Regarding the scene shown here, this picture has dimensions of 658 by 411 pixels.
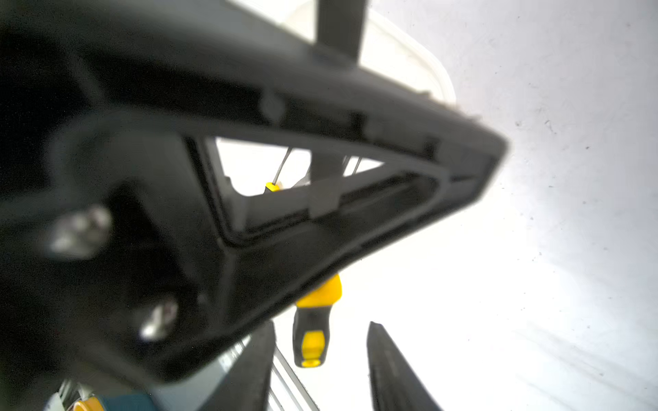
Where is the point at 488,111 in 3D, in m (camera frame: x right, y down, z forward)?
(0.130, -0.068, 0.179)

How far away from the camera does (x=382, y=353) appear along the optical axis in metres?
0.08

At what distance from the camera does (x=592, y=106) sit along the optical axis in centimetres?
15.4

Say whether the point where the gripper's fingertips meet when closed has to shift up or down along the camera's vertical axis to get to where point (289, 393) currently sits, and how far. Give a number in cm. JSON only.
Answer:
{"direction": "down", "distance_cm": 17.7}

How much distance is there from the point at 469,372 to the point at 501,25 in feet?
0.86

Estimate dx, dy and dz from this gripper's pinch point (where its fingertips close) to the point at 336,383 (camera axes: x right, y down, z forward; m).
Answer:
(0.016, 0.140, 0.170)

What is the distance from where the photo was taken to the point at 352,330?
0.25 metres

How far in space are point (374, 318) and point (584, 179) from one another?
0.641 ft

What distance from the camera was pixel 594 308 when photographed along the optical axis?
0.16 meters

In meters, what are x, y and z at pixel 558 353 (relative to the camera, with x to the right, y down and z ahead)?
(0.178, 0.103, 0.172)

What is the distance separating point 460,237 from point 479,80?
4.63 inches

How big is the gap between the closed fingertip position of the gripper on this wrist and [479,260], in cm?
16.2

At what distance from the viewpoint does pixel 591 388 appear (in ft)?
0.55

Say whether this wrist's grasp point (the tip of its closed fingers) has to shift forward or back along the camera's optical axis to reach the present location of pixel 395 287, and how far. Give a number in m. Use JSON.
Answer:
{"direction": "forward", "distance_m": 0.130}

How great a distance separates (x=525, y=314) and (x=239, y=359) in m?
0.22

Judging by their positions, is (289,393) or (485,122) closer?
(485,122)

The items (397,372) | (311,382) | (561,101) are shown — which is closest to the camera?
(397,372)

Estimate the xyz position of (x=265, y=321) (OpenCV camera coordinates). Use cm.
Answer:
(-1.5, 2.9, 6.2)

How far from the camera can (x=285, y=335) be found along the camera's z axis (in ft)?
0.97

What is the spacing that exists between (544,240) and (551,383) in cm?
10.3

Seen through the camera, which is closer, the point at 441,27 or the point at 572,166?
the point at 572,166

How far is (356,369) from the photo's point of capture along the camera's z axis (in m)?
0.25

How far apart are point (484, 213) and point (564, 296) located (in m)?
0.07

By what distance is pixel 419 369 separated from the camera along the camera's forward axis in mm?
220

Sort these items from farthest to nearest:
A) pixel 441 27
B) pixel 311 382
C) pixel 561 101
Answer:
1. pixel 311 382
2. pixel 441 27
3. pixel 561 101

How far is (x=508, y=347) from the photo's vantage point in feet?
0.61
